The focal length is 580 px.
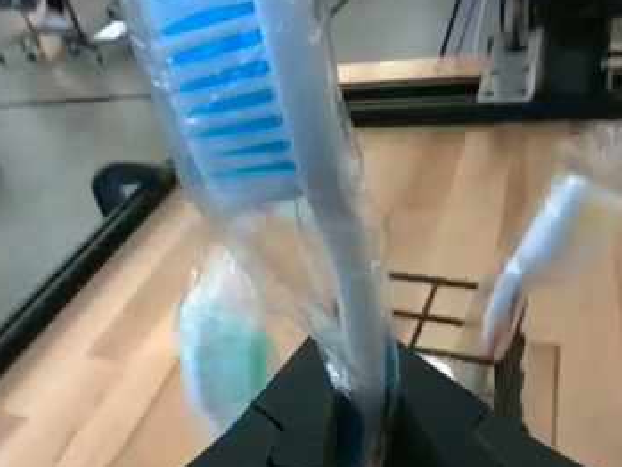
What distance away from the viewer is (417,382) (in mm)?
84

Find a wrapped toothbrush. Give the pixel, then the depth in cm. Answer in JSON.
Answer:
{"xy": [261, 131], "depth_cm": 8.5}

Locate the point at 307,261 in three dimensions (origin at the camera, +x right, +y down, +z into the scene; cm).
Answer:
(-0.1, 0.4, 9.0)

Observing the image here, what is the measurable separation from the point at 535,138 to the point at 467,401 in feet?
1.683

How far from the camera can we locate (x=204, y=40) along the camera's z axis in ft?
0.269

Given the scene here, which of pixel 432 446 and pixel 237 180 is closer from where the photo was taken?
pixel 432 446

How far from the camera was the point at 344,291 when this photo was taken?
8.8 centimetres

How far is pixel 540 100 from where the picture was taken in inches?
21.14

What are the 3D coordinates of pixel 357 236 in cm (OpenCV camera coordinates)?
(0.7, 0.0, 8.8)

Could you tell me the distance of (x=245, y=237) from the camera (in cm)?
9.1

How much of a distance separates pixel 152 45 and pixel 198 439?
0.280 meters

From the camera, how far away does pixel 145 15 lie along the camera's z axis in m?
0.083

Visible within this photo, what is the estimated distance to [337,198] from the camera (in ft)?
0.284

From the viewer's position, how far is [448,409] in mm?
74
